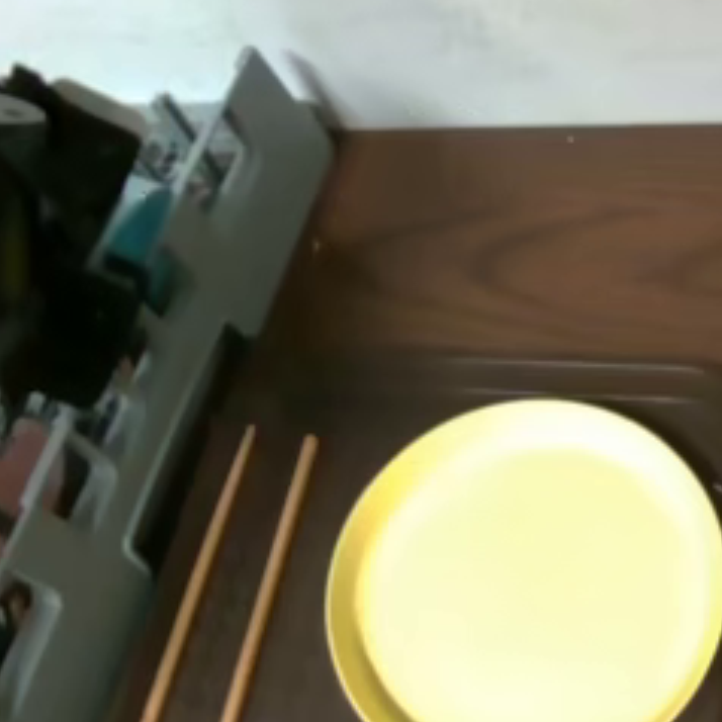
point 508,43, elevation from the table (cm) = 6.4
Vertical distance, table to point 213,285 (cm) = 5.1
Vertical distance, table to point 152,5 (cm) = 10.7
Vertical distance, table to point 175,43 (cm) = 7.8
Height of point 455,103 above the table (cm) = 2.0
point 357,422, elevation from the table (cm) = 0.0
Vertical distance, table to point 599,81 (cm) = 3.4
